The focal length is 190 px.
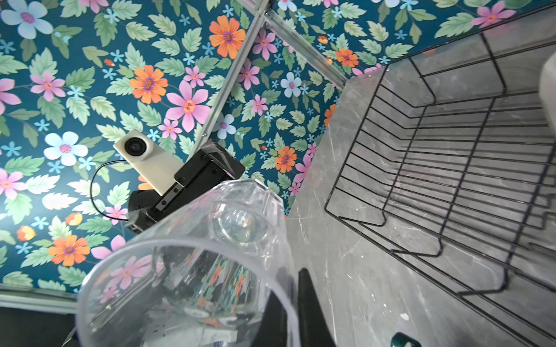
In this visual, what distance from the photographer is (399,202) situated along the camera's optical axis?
1.315 ft

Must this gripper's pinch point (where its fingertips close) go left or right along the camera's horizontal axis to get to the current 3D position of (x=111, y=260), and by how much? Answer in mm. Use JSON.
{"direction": "left", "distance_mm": 71}

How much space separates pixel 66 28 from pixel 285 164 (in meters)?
0.72

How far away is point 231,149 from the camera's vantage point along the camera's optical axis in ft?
2.35

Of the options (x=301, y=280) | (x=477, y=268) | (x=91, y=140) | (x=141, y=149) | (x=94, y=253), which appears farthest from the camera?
(x=94, y=253)

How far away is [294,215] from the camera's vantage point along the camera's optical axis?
0.71 metres

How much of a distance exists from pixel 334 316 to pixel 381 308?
0.12 m

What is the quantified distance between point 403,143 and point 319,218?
0.29 meters

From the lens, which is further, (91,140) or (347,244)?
(91,140)

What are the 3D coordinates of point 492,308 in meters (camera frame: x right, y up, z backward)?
(0.261, -0.168, -0.248)

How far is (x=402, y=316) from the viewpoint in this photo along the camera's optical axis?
32.3 centimetres

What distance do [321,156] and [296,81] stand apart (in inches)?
11.31

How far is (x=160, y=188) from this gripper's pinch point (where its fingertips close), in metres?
0.24

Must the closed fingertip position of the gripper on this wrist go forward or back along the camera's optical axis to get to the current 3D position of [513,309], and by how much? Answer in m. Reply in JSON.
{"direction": "forward", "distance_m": 0.139}

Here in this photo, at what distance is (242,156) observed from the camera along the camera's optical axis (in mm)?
735

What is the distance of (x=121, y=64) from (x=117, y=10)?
5.13 inches

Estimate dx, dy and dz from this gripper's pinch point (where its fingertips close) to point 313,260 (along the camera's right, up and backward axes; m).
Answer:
(0.073, -0.187, -0.446)

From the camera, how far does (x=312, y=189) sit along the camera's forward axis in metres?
0.68

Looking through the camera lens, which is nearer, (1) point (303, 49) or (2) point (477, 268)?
(2) point (477, 268)

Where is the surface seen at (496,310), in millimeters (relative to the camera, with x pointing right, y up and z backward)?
(263, -167, -245)

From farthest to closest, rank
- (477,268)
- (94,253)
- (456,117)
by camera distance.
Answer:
(94,253) > (456,117) > (477,268)

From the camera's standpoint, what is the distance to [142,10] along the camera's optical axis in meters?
0.56

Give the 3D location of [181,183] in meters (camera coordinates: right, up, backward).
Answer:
(-0.142, -0.018, -0.260)

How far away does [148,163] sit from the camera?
0.835 ft

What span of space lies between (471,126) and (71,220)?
40.67 inches

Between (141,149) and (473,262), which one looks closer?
(141,149)

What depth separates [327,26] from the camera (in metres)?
0.59
